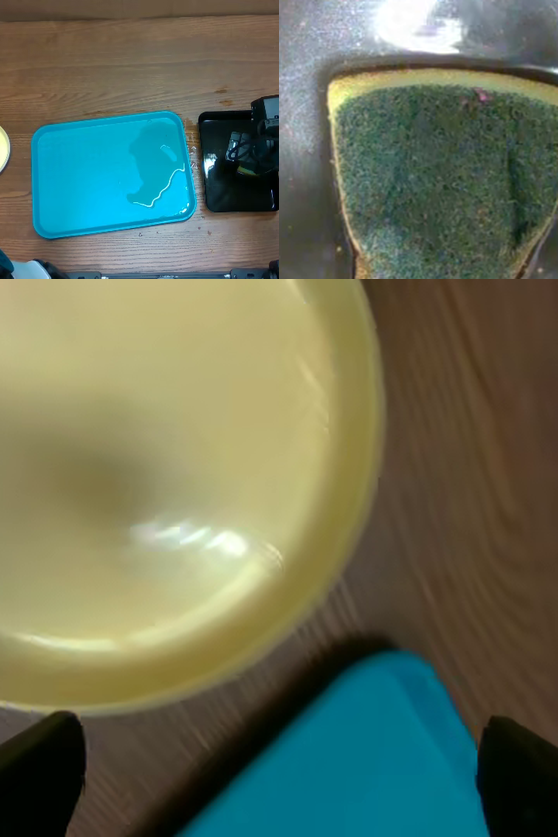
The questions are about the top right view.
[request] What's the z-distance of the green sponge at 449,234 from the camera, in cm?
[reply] I'd estimate 10.5 cm.
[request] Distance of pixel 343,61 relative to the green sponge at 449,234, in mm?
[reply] They're about 50 mm apart.
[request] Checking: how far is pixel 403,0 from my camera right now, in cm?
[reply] Pixel 403,0 sits about 11.7 cm away.
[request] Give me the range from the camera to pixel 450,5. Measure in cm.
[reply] The depth is 11.7 cm.
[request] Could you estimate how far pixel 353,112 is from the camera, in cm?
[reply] Around 10.4 cm.
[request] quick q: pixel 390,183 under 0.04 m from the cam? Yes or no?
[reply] No
